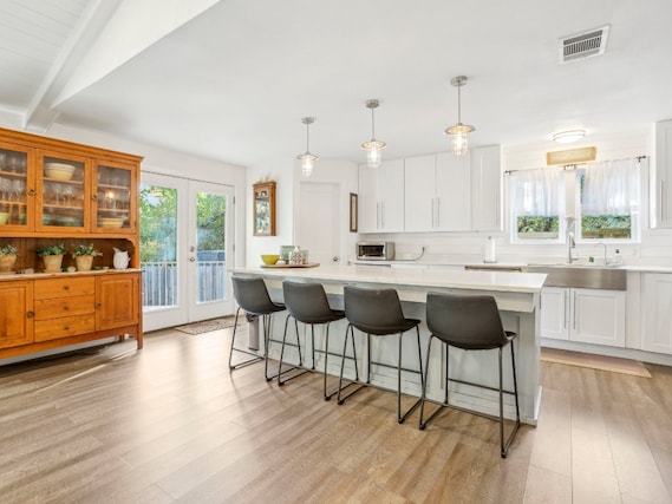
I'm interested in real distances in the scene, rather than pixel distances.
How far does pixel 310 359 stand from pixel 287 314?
462 millimetres

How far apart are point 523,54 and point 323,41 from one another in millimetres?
1339

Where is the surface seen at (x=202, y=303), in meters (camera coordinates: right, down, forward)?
(-1.97, 0.76, 5.31)

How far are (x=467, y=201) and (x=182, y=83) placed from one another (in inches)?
144

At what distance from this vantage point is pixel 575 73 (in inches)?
110

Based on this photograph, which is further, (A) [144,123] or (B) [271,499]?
(A) [144,123]

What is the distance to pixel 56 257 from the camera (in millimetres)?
3421

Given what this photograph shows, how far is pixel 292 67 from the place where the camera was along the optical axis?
103 inches

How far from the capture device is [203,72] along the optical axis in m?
2.66

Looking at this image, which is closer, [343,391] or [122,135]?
[343,391]

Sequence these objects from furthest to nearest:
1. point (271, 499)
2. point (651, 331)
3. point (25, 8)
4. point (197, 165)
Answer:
point (197, 165) > point (651, 331) > point (25, 8) > point (271, 499)

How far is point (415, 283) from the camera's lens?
96.7 inches

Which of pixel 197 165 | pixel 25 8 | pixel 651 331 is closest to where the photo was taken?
pixel 25 8

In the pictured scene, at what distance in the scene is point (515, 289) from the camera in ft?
7.00

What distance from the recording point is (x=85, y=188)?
3589mm

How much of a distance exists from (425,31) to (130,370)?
11.7 feet

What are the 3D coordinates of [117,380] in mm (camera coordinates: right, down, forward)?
(-1853, 1090, 3029)

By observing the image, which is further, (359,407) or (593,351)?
(593,351)

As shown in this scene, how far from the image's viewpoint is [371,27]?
216 centimetres

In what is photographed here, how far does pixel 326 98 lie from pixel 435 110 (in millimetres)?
1053

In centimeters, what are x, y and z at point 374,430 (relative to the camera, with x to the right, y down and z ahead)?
(24, 111, 230)

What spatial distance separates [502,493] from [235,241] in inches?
189

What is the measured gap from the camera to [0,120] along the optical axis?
3.37m
